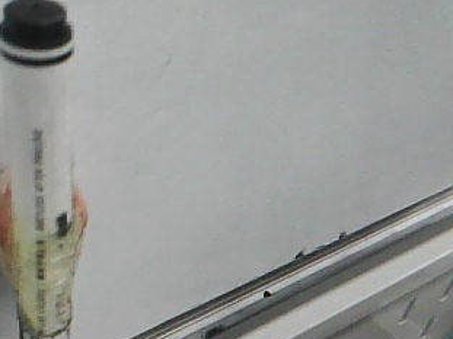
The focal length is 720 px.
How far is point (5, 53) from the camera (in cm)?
14.6
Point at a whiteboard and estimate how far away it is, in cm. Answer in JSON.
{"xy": [286, 86], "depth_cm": 23.4}
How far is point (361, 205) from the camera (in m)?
0.317
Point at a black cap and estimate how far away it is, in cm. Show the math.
Location: (37, 25)
Edge pixels: (0, 23), (69, 23)
Apparent size = 69 − 0 = 69 px
True size ≈ 1.4 cm
Distance from the camera = focal length × true size ÷ apparent size = 720 × 1.4 ÷ 69 = 14.6 cm
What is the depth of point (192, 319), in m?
0.291
